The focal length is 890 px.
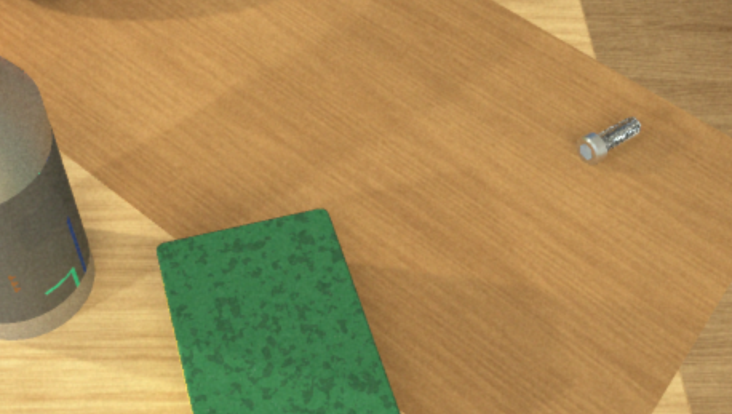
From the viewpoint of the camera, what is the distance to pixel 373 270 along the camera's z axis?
394 millimetres

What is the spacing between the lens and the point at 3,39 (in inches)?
17.79

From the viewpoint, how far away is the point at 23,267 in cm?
32.3

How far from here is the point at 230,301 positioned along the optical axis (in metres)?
0.334

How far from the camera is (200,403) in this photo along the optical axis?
0.311 m

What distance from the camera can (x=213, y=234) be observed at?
1.149 ft
